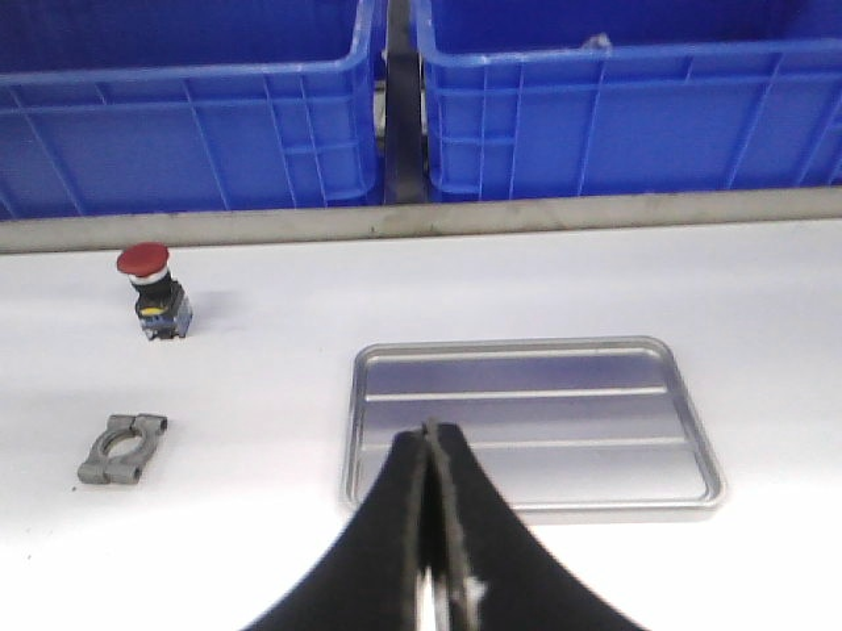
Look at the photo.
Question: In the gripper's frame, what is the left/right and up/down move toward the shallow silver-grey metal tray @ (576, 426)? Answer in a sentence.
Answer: Move 103 millimeters right and 162 millimeters down.

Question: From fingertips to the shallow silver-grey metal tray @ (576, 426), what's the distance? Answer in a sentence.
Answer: I'd put it at 342 millimeters.

